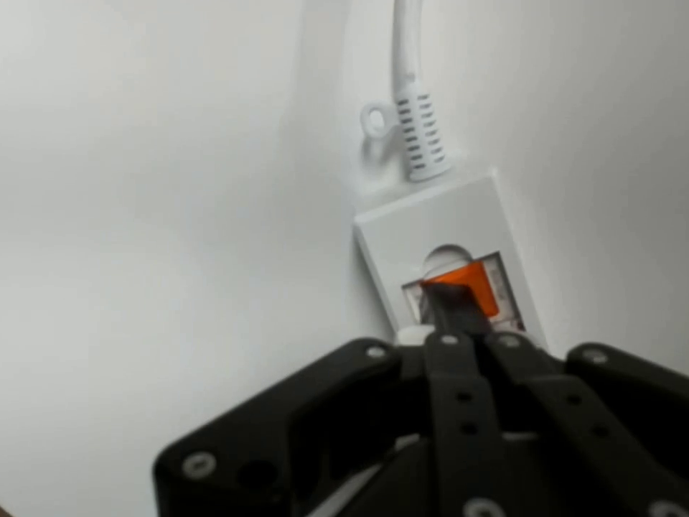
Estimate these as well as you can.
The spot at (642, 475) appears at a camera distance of 75 millimetres.
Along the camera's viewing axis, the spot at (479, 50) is 194 millimetres out.
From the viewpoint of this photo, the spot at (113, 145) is 205 millimetres away.
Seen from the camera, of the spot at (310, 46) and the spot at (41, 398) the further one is the spot at (41, 398).
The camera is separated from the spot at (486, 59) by 195 millimetres.
